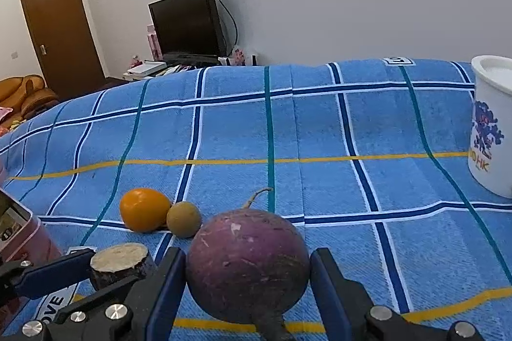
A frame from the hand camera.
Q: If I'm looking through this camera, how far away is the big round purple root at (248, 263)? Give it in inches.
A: 3.9 in
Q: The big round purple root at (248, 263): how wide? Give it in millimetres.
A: 46 mm
